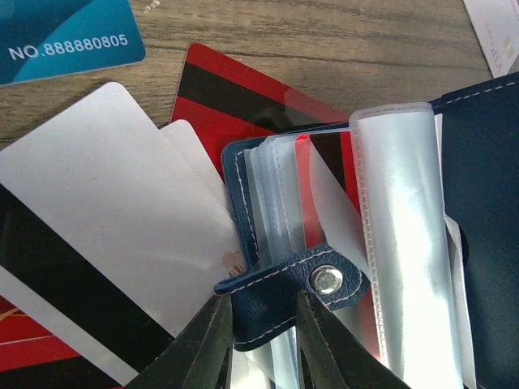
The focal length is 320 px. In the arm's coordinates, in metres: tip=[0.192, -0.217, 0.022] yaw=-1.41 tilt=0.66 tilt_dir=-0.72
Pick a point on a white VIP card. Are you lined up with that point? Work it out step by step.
White VIP card: at (96, 172)
Going straight down, the gripper lands at: (264, 312)
Gap right in the picture ≈ -0.043 m
Gap up in the picture ≈ 0.041 m
Picture right, in the arm's axes = (cos(yaw), sin(yaw)) = (cos(-1.41), sin(-1.41)) = (0.160, -0.987)
Picture up, in the arm's axes = (-sin(yaw), cos(yaw)) = (0.987, 0.160)
Move = gap right × picture right + gap up × picture up = -0.043 × (0.160, -0.987) + 0.041 × (0.987, 0.160) = (0.034, 0.049) m
Target = tip + move = (0.192, -0.217) + (0.034, 0.049) = (0.226, -0.168) m
Length of the move = √(0.034² + 0.049²) = 0.060 m
Lined up (within 0.02 m)? 0.060 ≥ 0.02, so no
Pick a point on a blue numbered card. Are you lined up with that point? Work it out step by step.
Blue numbered card: at (53, 38)
Going straight down, the gripper lands at: (264, 312)
Gap right in the picture ≈ -0.052 m
Gap up in the picture ≈ 0.075 m
Picture right, in the arm's axes = (cos(yaw), sin(yaw)) = (cos(-1.41), sin(-1.41)) = (0.160, -0.987)
Picture up, in the arm's axes = (-sin(yaw), cos(yaw)) = (0.987, 0.160)
Move = gap right × picture right + gap up × picture up = -0.052 × (0.160, -0.987) + 0.075 × (0.987, 0.160) = (0.066, 0.063) m
Target = tip + move = (0.192, -0.217) + (0.066, 0.063) = (0.258, -0.154) m
Length of the move = √(0.066² + 0.063²) = 0.091 m
Lined up (within 0.02 m)? 0.091 ≥ 0.02, so no
